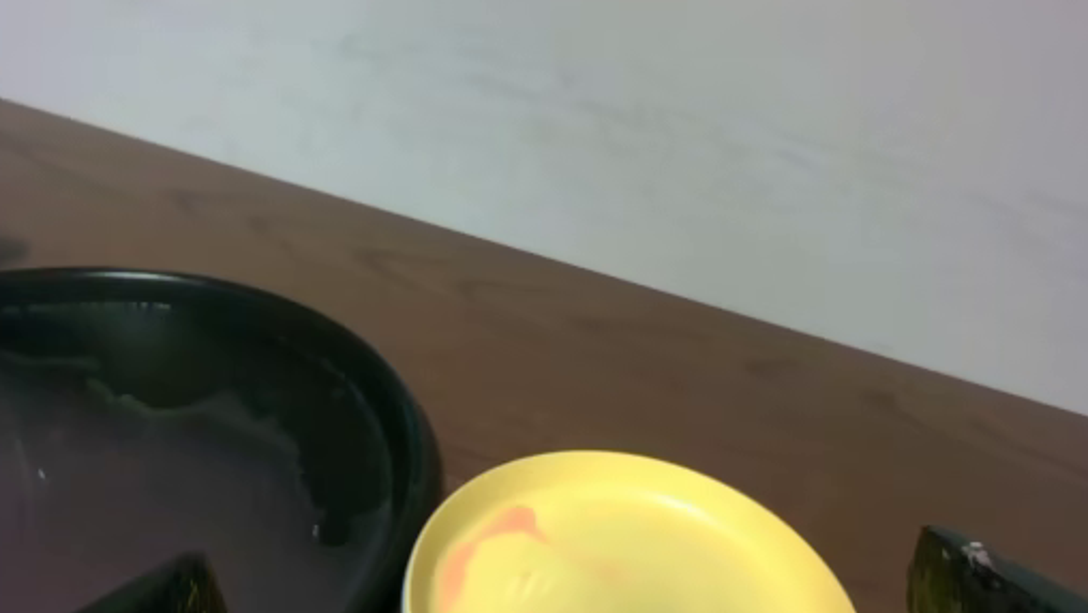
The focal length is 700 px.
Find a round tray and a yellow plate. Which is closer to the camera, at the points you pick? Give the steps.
Round tray: pixel (380, 442), depth ≈ 37.3 cm
Yellow plate: pixel (639, 601), depth ≈ 31.1 cm
Compare the depths: 31.1 < 37.3
Answer: yellow plate
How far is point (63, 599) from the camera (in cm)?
26.6
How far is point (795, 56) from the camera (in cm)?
52.5
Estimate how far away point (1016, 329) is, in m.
0.554
